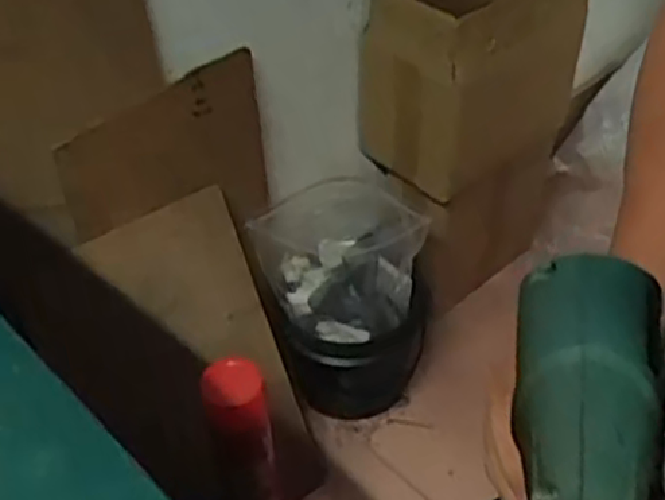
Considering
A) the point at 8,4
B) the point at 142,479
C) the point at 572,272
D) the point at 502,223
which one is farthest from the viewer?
the point at 502,223

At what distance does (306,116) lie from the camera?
1.026 meters

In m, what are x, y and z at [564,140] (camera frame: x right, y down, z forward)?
(0.370, -0.174, 1.341)

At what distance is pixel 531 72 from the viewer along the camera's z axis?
40.43 inches

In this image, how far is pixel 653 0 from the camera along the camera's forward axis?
1297 millimetres

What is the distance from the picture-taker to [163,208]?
2.893 ft

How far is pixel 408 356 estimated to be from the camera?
1.091 meters

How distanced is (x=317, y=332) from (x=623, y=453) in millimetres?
839

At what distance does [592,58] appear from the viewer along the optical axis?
127.4cm

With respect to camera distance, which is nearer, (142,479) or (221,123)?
(142,479)

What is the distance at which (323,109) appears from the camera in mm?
1046

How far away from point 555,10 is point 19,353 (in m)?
0.851

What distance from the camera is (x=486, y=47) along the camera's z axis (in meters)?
0.926

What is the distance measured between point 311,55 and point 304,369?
1.262 feet

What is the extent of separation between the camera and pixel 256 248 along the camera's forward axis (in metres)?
1.000

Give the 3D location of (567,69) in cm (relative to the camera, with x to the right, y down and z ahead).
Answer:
(30.6, -23.5, 109.4)

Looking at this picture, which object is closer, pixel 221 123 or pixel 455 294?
pixel 221 123

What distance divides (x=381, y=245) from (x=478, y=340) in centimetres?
30.3

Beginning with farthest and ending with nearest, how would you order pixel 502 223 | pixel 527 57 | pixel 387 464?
pixel 502 223, pixel 387 464, pixel 527 57

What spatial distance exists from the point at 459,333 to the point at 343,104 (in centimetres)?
38.2

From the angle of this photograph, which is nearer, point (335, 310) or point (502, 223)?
point (335, 310)

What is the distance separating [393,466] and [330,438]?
96 millimetres

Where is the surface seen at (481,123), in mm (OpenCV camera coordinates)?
(176, -150, 999)
